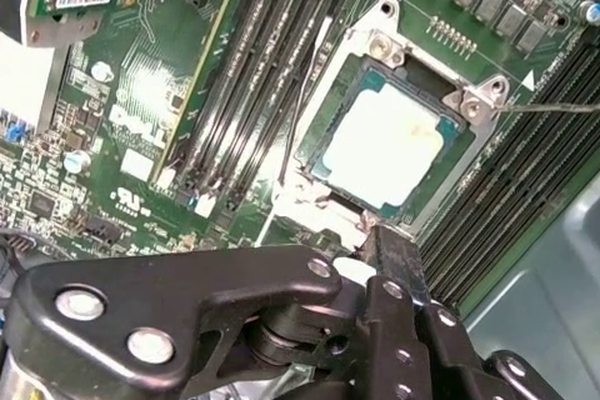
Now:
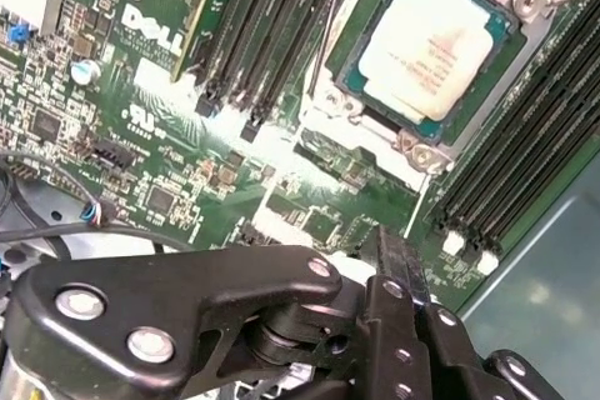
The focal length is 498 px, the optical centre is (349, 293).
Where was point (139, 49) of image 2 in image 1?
[125, 141]
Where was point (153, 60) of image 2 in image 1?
[137, 151]
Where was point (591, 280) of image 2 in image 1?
[531, 357]
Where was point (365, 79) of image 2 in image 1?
[328, 170]
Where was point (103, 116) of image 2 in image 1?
[93, 197]
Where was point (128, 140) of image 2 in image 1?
[116, 217]
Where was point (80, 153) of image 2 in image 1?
[73, 228]
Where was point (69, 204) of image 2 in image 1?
hidden
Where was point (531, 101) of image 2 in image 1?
[482, 188]
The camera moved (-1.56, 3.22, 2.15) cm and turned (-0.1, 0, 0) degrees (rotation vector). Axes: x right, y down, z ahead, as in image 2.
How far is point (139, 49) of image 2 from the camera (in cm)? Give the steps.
In image 1: (125, 141)
Lens distortion: small
With the camera's turn undone = (125, 141) rotated by (0.1, 0, 0) degrees = (125, 140)
Parallax in y = 140 − 49 = 91 px
Pixels from centre = 140 − 293 = -153 px
Depth = (focal length × move down − pixels from centre × move ahead) ÷ parallax = (498 × 3.22 − (-153) × 2.15) ÷ 91 = (1603.56 − (-328.95)) ÷ 91 = 1932.51 ÷ 91 = 21.2 cm
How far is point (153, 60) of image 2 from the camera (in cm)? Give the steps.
In image 1: (137, 151)
Lens distortion: small
With the camera's turn undone = (137, 151) rotated by (0.1, 0, 0) degrees = (137, 150)
Parallax in y = 150 − 60 = 90 px
Pixels from centre = 150 − 293 = -143 px
Depth = (focal length × move down − pixels from centre × move ahead) ÷ parallax = (498 × 3.22 − (-143) × 2.15) ÷ 90 = (1603.56 − (-307.45)) ÷ 90 = 1911.01 ÷ 90 = 21.2 cm
